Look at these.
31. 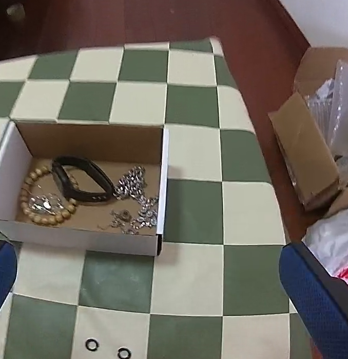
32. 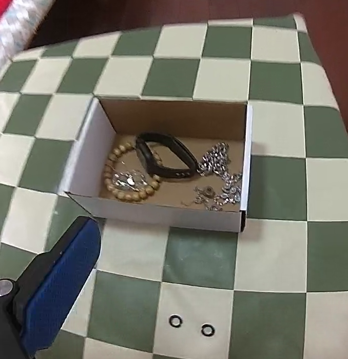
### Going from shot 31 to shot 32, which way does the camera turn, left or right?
left

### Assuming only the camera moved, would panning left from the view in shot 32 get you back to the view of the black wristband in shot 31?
no

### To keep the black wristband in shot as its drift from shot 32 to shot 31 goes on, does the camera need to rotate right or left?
left

